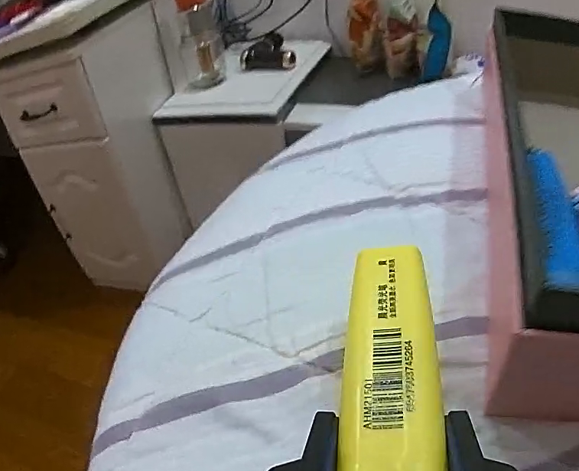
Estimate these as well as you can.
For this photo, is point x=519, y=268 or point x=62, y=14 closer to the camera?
point x=519, y=268

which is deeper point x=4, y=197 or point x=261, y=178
point x=4, y=197

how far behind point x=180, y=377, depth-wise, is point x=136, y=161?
820 mm

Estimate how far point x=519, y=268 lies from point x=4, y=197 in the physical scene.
2168 mm

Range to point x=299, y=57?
1078 mm

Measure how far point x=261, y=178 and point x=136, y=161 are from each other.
810 mm

